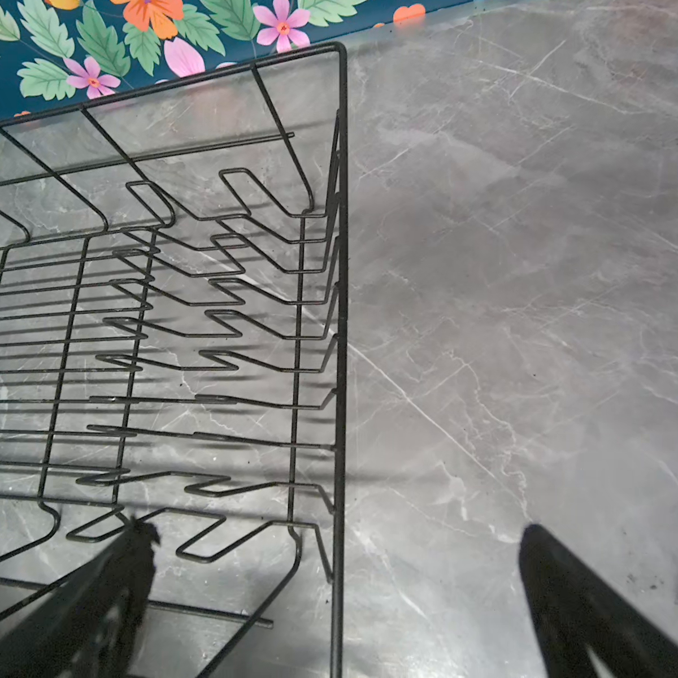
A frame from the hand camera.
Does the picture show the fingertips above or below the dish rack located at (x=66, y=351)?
Below
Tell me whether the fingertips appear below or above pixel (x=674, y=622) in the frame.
Above
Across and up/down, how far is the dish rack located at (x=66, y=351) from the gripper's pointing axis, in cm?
25.6 cm to the left; 10.0 cm down
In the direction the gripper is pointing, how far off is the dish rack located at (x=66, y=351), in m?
Approx. 0.263 m
